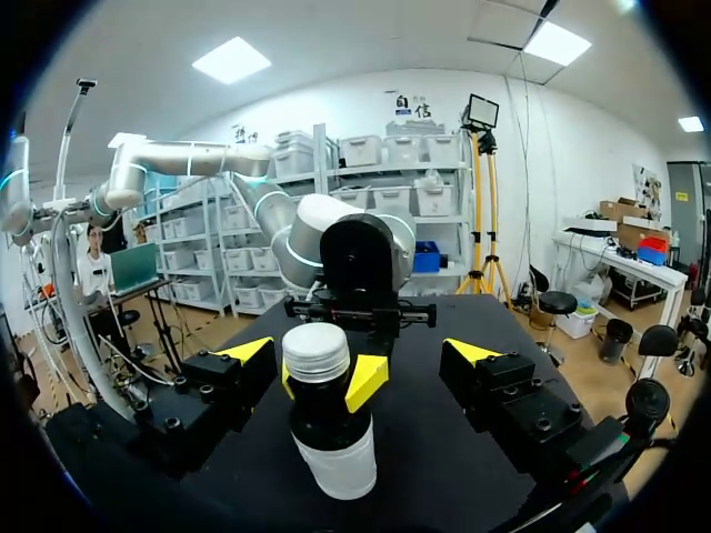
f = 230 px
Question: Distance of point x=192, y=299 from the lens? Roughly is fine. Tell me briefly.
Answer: Roughly 2.3 m.

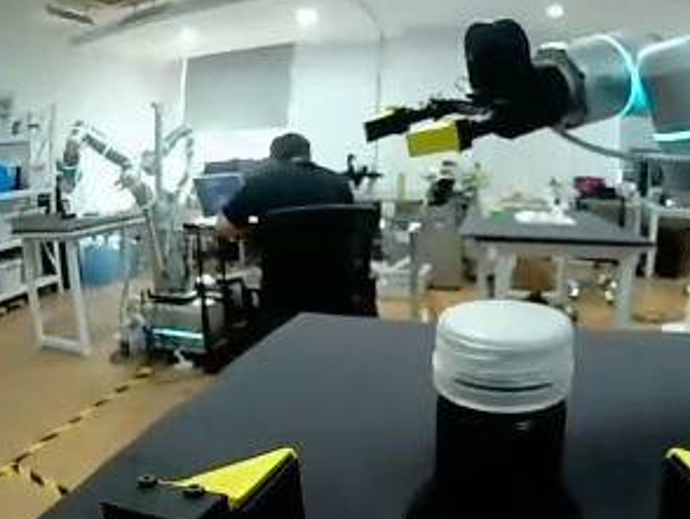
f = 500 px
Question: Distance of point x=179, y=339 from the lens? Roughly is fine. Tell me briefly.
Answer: Roughly 2.5 m.

